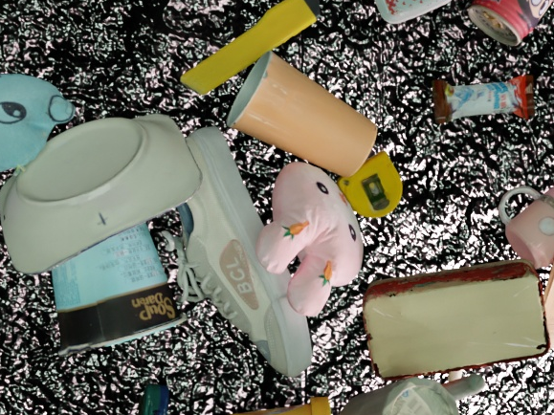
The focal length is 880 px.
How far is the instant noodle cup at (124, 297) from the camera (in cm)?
76.0
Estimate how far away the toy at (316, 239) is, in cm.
77.7
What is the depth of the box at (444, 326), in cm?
82.5
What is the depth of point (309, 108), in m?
0.77
